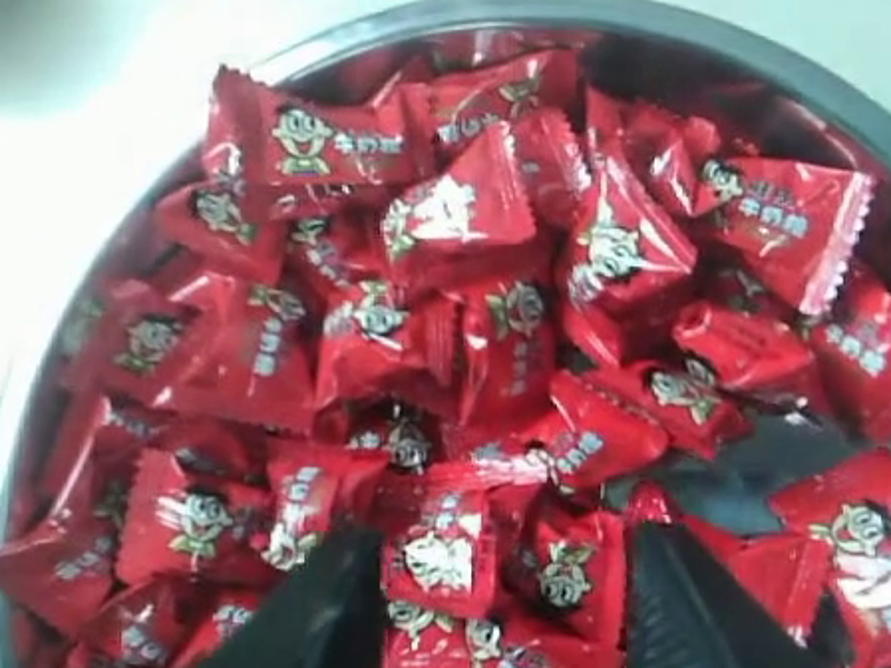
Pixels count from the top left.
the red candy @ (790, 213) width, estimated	0.029 m
